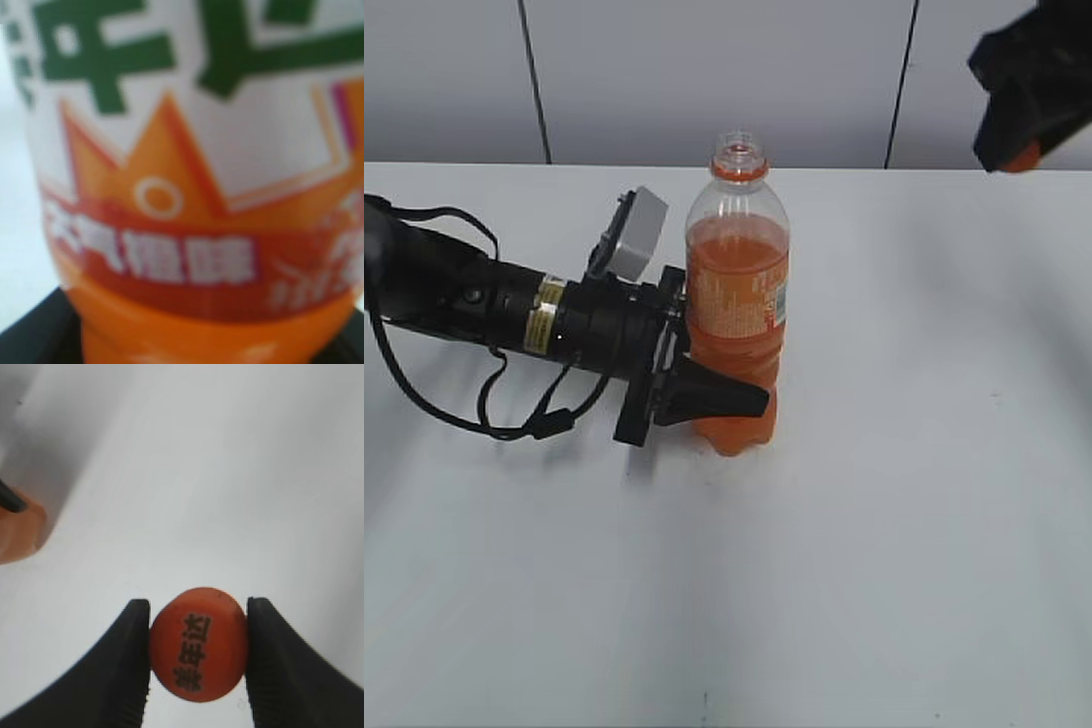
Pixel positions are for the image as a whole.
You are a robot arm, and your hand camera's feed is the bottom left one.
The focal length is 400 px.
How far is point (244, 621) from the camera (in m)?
0.114
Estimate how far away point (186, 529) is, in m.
0.320
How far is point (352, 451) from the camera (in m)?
0.311
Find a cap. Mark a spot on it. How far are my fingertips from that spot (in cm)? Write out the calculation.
Where the fingertips would meet: at (199, 630), depth ≈ 12.1 cm
Cap: at (199, 643), depth ≈ 10.5 cm
Ahead = object depth − fingertip depth = 10.5 − 12.1 = -1.6 cm
Right of the fingertips ≈ 0.0 cm
Down from the fingertips ≈ 0.0 cm
Straight-line distance = √(ahead² + right² + down²) = √((-1.6)² + 0.0² + 0.0²) = 1.6 cm
